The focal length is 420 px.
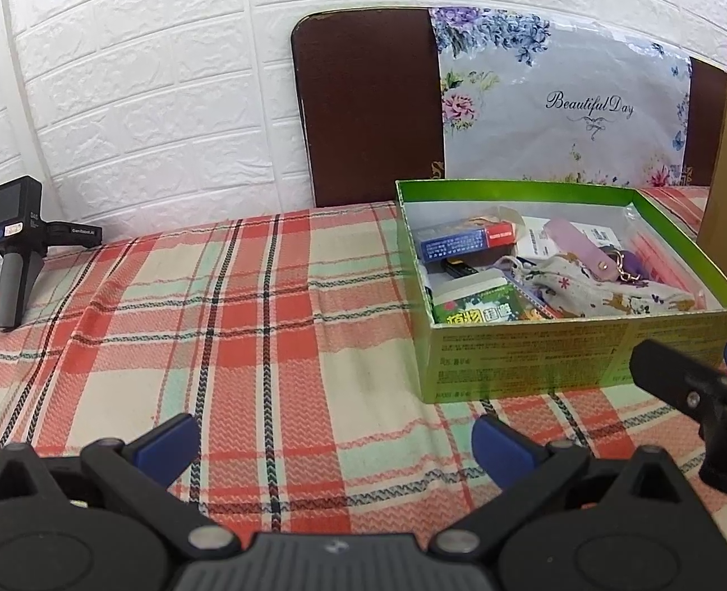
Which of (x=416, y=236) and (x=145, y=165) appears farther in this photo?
(x=145, y=165)

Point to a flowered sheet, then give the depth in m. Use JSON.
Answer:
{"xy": [540, 97], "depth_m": 0.480}

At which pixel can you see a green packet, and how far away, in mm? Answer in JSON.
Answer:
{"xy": [484, 309], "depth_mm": 274}

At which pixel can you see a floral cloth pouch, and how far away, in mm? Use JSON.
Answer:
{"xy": [597, 288], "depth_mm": 267}

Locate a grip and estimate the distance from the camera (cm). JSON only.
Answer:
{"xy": [17, 250], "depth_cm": 36.6}

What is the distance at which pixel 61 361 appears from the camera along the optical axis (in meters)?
0.294

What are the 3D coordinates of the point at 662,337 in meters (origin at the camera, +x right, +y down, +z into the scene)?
(0.207, 0.025, 0.233)

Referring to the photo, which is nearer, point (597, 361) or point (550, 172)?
point (597, 361)

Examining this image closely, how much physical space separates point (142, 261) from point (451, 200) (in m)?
0.348

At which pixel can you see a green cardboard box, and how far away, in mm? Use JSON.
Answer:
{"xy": [587, 356], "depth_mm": 241}

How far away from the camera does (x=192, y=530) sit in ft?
0.187

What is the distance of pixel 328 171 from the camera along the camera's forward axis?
0.510 meters

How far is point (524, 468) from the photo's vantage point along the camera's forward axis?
97 mm

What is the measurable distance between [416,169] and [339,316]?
0.270 metres

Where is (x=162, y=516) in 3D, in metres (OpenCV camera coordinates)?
(-0.035, 0.038, 0.059)

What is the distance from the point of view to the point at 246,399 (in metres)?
0.274

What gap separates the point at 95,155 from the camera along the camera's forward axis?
0.449 metres

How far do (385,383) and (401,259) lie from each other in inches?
6.09

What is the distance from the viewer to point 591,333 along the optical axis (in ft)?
0.747

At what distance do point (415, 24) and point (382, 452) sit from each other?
1.492ft

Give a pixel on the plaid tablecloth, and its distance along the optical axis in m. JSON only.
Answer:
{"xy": [254, 339], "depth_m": 0.325}

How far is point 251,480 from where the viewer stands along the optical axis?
223 mm

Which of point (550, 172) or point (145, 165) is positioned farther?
point (550, 172)
